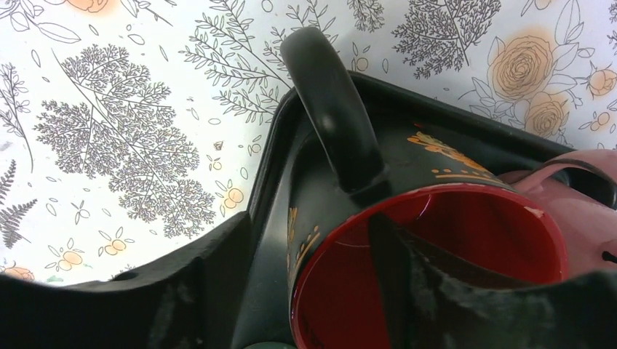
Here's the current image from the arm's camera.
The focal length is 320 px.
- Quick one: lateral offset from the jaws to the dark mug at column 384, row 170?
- right 1.0 inches
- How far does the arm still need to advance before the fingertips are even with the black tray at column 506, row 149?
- 2.7 inches
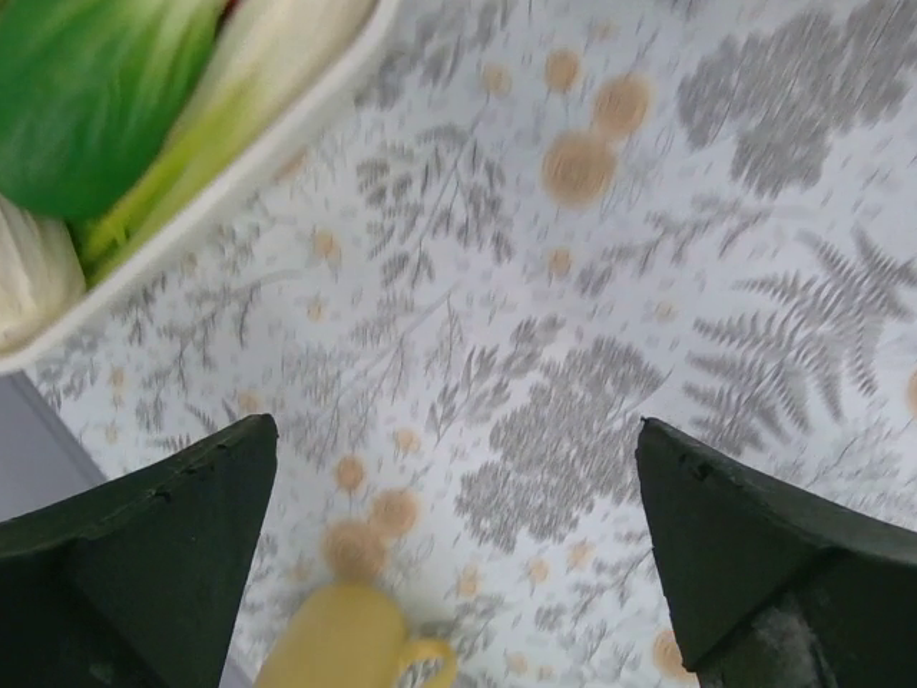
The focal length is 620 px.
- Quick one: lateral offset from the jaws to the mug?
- left 2.7 inches
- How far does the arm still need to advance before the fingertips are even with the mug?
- 0.7 inches
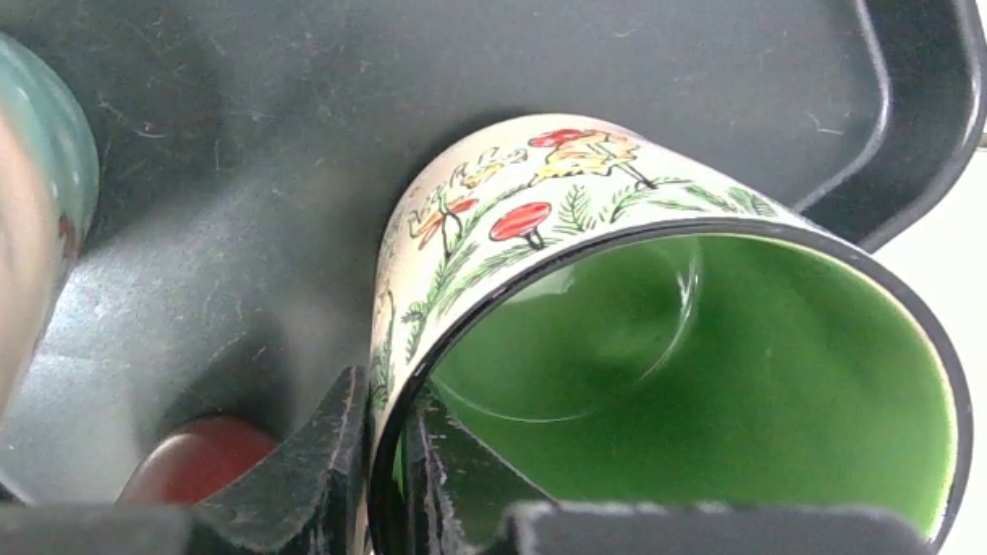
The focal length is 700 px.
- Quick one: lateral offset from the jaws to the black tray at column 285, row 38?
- left 1.1 inches
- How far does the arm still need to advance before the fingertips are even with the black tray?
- 3.8 inches
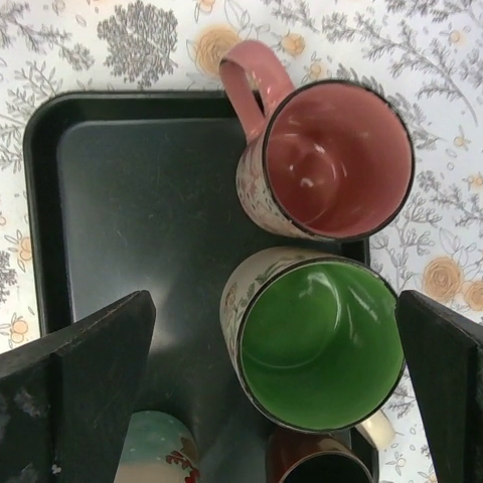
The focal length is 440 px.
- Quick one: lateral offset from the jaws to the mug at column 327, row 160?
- right 1.6 inches
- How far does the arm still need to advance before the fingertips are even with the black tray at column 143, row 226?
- 5.5 inches
